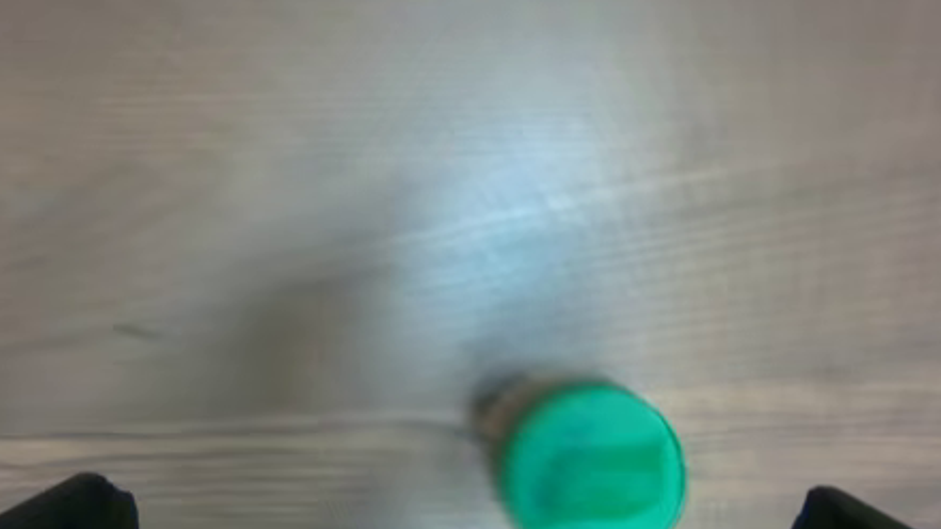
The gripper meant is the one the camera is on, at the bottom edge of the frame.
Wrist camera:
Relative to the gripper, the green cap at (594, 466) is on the right.
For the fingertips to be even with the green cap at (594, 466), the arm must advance 5 in.
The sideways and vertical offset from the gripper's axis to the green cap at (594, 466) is 2 in to the right and 4 in down.
